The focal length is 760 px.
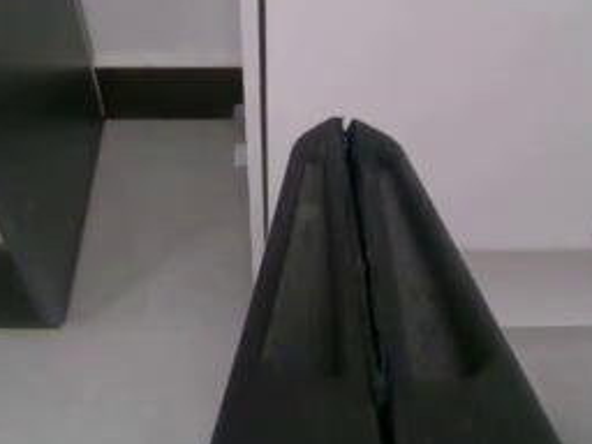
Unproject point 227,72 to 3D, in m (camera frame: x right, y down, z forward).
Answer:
(-0.079, -0.172, 0.863)

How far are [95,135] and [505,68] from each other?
524 mm

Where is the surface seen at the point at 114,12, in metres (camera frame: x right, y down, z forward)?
(-0.196, -0.225, 0.798)

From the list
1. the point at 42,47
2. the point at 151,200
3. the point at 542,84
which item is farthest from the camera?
the point at 151,200

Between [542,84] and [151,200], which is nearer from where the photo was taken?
[542,84]

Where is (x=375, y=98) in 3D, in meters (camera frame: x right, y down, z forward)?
(0.053, -0.083, 0.505)

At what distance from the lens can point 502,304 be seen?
0.767 meters

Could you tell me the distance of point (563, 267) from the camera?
774mm

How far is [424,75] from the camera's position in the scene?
490 mm

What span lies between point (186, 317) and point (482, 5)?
454 mm

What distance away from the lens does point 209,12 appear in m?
0.799

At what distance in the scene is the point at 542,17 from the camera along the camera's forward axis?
0.458 metres

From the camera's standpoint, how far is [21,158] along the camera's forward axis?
627mm

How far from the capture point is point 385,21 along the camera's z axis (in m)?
0.455

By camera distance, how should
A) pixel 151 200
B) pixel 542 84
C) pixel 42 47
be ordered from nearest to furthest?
pixel 542 84, pixel 42 47, pixel 151 200

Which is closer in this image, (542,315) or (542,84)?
(542,84)

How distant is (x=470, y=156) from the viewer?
0.559m

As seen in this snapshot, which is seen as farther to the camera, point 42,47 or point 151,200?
point 151,200

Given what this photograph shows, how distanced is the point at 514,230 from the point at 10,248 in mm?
423

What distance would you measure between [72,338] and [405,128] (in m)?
0.416

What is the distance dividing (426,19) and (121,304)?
1.513ft

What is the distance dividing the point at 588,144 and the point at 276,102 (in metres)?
0.234

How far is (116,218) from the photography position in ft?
2.716
